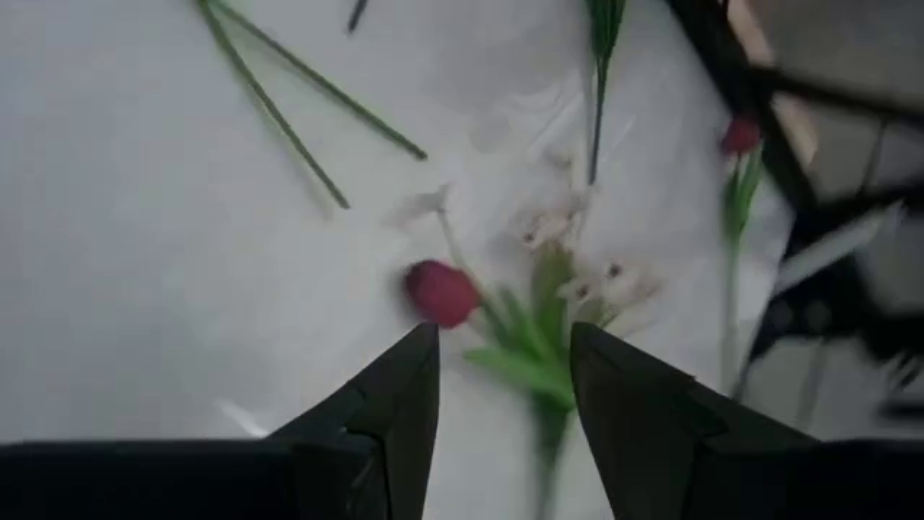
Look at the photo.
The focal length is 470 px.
> Does reaching the leaf at (540, 377) mean moving the hand left or right?
Right.
> In image space from the wrist cam, does the gripper go up or down toward the leaf at (540, 377)?
Down.
> How far in front of the end effector tip, along its axis, is the leaf at (540, 377)?
17.2 centimetres.
> I need to point straight at the stem at (212, 22). How much left/right, how much up/down?
Left by 15.3 centimetres, then up by 9.5 centimetres.
